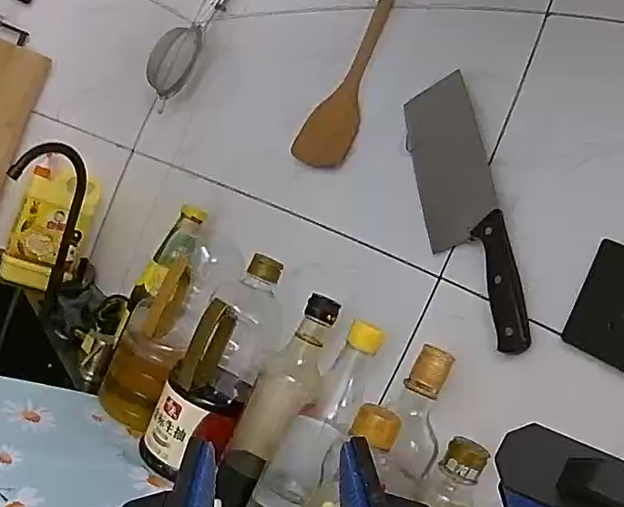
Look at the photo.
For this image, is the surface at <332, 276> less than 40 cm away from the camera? Nope.
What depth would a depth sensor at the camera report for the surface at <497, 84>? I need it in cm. Approximately 52.5 cm.
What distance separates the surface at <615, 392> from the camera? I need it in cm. Looks like 36.9 cm.
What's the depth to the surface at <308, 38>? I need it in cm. That's 77.6 cm.
